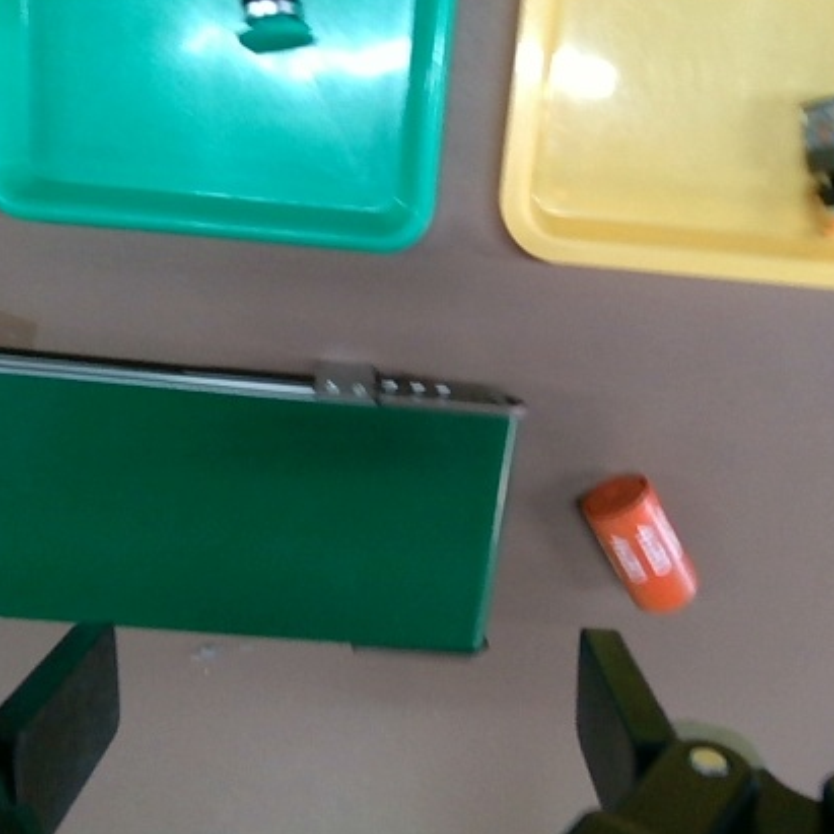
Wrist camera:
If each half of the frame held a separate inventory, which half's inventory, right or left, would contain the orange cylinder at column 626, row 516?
right

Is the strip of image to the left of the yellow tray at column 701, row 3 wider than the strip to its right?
yes

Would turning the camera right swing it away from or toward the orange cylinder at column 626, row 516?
toward

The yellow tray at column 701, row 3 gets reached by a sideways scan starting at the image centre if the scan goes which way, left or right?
right

